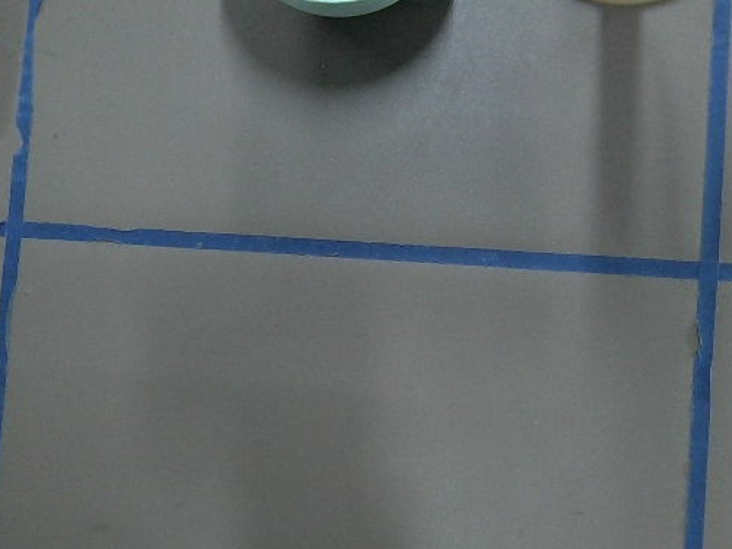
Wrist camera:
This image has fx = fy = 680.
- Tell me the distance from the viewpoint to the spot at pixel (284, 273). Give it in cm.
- roughly 39.0 centimeters
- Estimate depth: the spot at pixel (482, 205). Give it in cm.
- roughly 38.7 centimeters
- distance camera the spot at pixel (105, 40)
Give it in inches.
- roughly 16.0 inches
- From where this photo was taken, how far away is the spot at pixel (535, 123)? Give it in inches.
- roughly 15.3 inches
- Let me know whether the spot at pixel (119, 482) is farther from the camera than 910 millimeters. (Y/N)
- N
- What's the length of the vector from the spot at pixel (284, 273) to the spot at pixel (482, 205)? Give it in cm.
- roughly 12.0 centimeters
